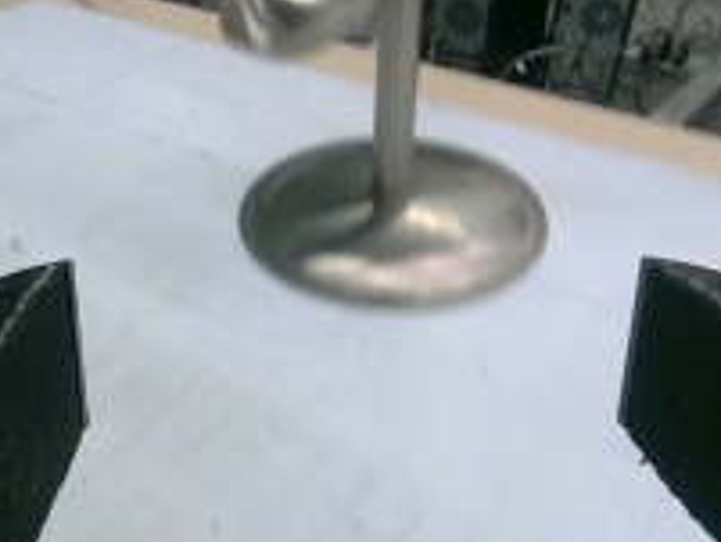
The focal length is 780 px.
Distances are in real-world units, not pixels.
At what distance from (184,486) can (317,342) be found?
0.084 meters

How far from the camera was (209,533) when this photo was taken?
0.795 feet

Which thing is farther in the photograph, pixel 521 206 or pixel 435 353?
pixel 521 206

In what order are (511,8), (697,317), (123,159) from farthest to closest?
1. (511,8)
2. (123,159)
3. (697,317)

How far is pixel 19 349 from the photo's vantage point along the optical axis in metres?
0.079

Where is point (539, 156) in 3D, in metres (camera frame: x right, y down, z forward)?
(0.096, -0.062, 0.437)

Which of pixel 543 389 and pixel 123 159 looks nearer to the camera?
pixel 543 389

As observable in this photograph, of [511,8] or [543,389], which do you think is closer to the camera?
[543,389]

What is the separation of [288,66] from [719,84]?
1.666 meters

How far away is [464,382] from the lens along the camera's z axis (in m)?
0.299

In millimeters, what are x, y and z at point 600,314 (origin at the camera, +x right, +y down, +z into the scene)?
(97, 18, 333)

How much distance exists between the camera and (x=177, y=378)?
0.296 meters

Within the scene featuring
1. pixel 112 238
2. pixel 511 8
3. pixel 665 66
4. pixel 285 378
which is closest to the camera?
pixel 285 378

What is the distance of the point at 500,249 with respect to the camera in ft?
1.175

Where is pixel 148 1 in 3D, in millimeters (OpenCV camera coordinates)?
(-182, -231, 655)

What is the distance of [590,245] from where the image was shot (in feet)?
1.216

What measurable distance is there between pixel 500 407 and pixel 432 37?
1.613 m

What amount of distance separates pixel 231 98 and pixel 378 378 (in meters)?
0.261

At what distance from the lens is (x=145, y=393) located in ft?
0.950

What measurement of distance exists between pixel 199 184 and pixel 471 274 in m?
0.156

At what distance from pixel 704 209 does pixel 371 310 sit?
181mm

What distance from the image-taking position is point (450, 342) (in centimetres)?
31.7

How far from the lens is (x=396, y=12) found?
32.6cm
